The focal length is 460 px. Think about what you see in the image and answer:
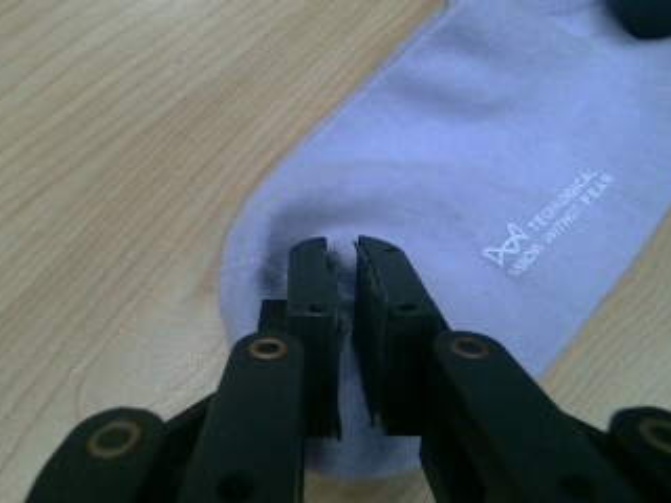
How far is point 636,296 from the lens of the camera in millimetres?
125

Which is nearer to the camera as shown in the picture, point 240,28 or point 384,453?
point 384,453

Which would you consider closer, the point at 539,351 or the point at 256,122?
the point at 539,351

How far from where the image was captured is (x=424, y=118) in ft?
0.39

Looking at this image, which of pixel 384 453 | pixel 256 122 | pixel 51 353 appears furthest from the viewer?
pixel 256 122

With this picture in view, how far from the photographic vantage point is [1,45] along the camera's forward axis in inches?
5.42

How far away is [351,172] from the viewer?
105 millimetres

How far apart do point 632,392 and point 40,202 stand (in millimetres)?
162

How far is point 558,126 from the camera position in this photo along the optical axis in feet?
0.40

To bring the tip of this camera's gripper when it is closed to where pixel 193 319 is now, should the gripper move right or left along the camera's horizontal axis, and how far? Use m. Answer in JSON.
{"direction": "left", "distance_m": 0.036}

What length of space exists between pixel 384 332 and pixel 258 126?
0.278 feet

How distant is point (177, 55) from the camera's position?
14.2 cm

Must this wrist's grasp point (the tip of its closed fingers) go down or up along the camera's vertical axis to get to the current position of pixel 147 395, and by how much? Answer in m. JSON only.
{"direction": "down", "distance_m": 0.027}

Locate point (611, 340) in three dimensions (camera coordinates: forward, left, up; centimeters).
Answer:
(12.1, -6.9, -2.3)

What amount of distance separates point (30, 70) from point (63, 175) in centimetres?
4.2

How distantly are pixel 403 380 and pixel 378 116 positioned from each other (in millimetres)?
71

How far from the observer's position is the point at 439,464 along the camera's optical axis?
0.231ft

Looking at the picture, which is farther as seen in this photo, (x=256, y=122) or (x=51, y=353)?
(x=256, y=122)

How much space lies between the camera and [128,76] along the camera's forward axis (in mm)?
138

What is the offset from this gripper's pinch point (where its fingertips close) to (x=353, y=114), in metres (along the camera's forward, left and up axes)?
(0.005, -0.005, 0.043)

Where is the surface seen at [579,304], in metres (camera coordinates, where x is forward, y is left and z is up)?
(0.105, -0.054, -0.012)

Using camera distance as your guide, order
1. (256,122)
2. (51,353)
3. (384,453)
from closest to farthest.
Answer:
(384,453) → (51,353) → (256,122)

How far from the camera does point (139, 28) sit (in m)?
0.14

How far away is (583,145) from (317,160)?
0.07 meters

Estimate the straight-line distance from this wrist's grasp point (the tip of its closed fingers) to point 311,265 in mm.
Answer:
27

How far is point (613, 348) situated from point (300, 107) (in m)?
0.11

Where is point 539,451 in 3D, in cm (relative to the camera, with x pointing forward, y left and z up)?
(5.2, -2.2, -2.2)
